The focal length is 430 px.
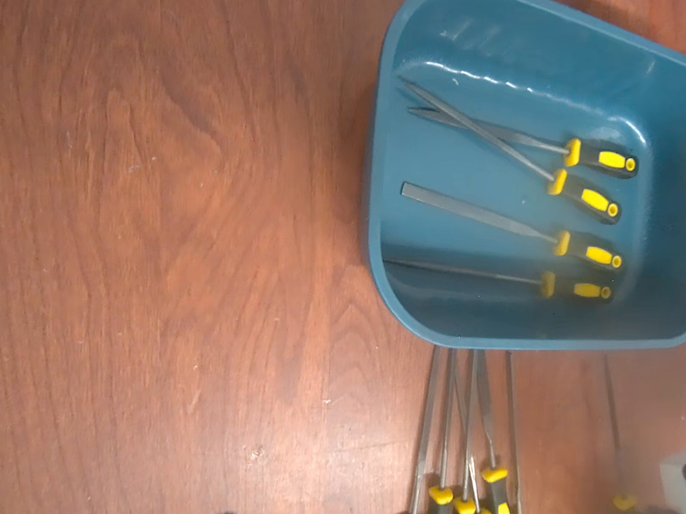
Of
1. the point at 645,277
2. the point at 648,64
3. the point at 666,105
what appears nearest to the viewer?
the point at 648,64

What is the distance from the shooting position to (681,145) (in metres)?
0.27

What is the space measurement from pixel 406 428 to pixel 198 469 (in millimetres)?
119

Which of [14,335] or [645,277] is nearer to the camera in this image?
[14,335]

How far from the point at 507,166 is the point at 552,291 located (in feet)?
0.29

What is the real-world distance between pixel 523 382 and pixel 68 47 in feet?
1.02

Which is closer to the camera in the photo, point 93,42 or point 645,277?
point 93,42

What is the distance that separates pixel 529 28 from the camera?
22.3 cm

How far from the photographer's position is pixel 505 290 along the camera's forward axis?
0.28 metres

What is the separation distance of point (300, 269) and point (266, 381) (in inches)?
2.45

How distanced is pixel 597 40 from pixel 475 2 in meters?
0.08

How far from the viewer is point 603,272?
291 millimetres

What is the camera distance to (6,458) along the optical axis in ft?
0.79

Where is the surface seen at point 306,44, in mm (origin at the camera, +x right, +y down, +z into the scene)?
(-16, -108, 254)

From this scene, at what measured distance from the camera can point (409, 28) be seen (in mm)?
208

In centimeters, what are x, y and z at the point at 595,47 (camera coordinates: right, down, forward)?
(14.4, -11.2, 22.6)

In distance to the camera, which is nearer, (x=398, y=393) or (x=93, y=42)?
(x=93, y=42)

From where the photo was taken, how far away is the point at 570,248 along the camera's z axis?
28.5 cm

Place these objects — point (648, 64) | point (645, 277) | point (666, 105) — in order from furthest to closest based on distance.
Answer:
point (645, 277) > point (666, 105) > point (648, 64)

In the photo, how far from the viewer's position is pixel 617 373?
30.6cm

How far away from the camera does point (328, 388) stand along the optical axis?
0.27m

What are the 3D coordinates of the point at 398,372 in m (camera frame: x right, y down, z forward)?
(0.037, 0.070, 0.273)

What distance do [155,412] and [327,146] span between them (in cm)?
16.0
